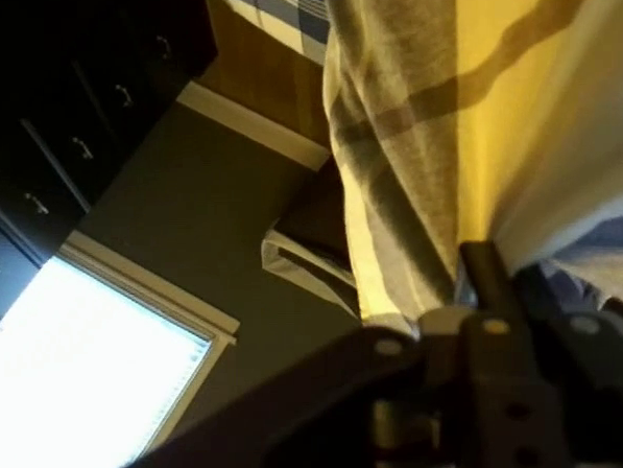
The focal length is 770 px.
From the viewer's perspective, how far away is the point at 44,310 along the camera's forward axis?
8.884ft

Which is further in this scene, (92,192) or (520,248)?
(92,192)

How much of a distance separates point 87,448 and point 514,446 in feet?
8.639

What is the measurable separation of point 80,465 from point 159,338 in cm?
46.4

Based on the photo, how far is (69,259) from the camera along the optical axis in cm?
276.2

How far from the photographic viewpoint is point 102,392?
260.2 cm

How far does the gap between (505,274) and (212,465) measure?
0.247 feet

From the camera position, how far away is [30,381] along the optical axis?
261.1 cm

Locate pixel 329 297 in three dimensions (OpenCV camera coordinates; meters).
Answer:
(0.064, 0.219, 2.667)

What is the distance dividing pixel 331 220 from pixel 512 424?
2456 millimetres

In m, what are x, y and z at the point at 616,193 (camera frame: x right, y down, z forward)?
(0.064, -0.008, 0.158)

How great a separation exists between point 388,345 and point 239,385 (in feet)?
8.355

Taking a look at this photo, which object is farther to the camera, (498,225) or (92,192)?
(92,192)

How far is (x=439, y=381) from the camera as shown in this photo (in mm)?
122

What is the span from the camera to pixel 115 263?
2.747 m

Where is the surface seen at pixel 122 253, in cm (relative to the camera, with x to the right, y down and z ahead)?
(-66.8, 6.7, 276.3)

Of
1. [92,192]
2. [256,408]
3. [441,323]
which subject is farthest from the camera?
[92,192]

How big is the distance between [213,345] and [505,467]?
261.3 cm

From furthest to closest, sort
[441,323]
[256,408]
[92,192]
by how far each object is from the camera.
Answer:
[92,192]
[441,323]
[256,408]

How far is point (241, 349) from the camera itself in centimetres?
264.8

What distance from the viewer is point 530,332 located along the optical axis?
128 millimetres

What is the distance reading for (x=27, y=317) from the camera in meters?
2.697

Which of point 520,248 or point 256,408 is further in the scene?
point 520,248
